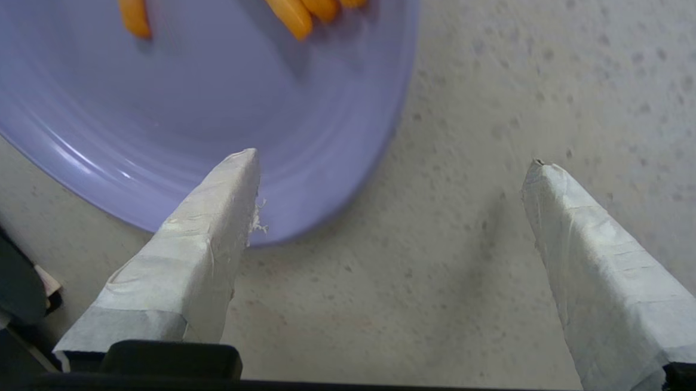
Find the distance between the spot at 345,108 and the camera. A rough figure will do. I'd say 14 centimetres.
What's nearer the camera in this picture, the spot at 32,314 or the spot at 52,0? Closer: the spot at 52,0
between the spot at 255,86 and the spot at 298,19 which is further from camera The spot at 255,86 is further away.
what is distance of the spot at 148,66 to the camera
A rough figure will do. 16 centimetres from the camera.
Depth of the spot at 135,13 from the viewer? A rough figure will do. Its depth is about 14 centimetres.
